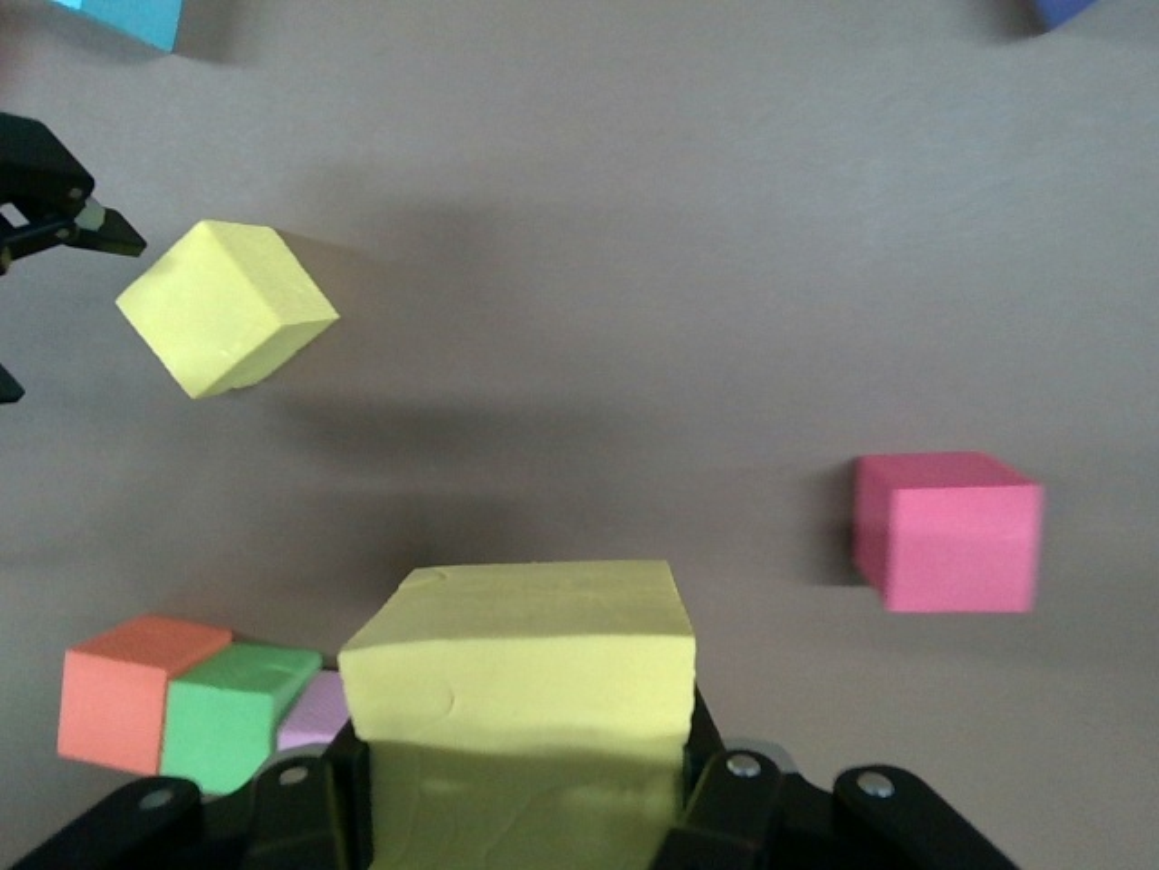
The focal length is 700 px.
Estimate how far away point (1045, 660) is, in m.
0.373
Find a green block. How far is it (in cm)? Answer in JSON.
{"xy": [247, 716], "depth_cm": 36.9}
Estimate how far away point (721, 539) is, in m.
0.379
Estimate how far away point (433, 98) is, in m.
0.347
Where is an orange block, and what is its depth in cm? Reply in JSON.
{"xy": [136, 691], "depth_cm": 37.9}
